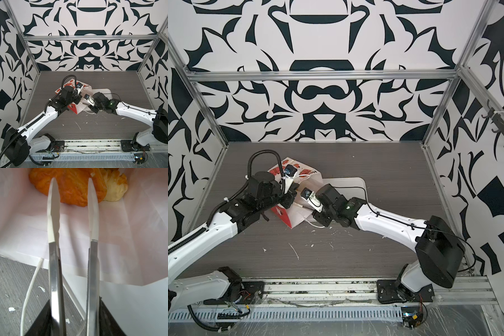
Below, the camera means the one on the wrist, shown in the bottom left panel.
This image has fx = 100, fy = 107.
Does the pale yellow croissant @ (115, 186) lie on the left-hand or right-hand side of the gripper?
Right.
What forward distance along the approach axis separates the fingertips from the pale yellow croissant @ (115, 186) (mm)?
Roughly 171 millimetres.
